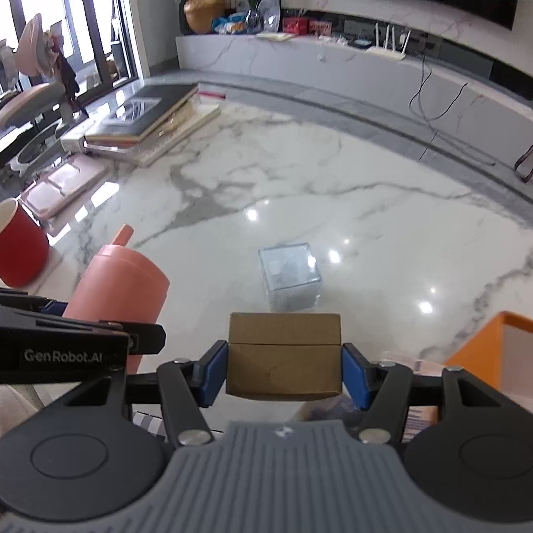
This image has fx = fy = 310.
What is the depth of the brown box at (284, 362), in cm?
14.3
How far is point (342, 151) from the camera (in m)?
0.449
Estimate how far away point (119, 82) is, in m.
1.941
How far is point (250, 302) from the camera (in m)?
0.295
